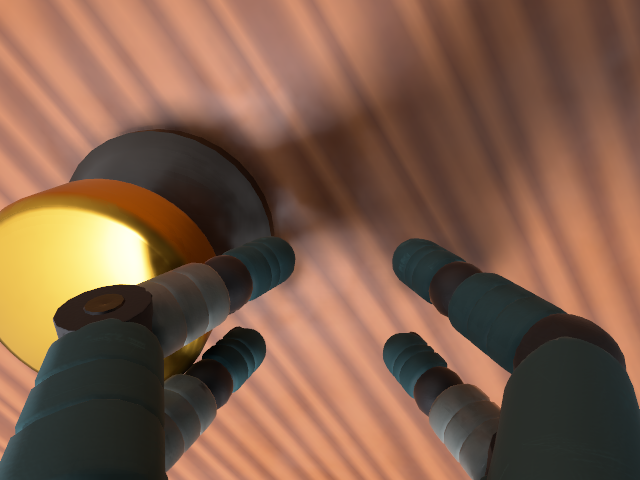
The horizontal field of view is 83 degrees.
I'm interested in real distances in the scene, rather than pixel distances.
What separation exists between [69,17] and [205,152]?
0.07 metres

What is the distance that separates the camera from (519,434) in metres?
0.05

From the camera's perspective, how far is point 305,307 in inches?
6.81

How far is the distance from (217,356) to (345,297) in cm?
7.1

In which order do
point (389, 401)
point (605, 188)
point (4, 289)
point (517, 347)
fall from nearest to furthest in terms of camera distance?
point (517, 347)
point (4, 289)
point (605, 188)
point (389, 401)

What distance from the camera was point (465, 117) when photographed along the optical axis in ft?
0.45

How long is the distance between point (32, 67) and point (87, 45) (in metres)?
0.02

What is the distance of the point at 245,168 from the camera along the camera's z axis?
149 millimetres

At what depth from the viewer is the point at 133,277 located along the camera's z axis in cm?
9.8

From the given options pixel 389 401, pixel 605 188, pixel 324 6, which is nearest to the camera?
pixel 324 6

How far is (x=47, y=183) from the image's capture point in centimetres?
15.4

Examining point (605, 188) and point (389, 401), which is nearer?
point (605, 188)

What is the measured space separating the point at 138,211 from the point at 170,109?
64mm

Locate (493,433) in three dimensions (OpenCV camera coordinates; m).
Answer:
(0.044, 0.049, 0.091)

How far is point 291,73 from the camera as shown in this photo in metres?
0.13

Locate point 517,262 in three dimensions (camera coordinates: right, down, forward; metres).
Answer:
(0.088, 0.010, 0.160)

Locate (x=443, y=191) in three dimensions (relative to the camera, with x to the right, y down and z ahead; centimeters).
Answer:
(5.1, -2.0, 14.9)

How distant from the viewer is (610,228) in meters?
0.15

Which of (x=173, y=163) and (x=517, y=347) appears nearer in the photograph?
(x=517, y=347)

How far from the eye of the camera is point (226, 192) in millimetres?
140

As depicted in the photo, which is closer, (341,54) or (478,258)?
(341,54)

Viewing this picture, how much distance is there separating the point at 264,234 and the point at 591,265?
0.14 meters

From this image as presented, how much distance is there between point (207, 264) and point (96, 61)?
0.10 meters
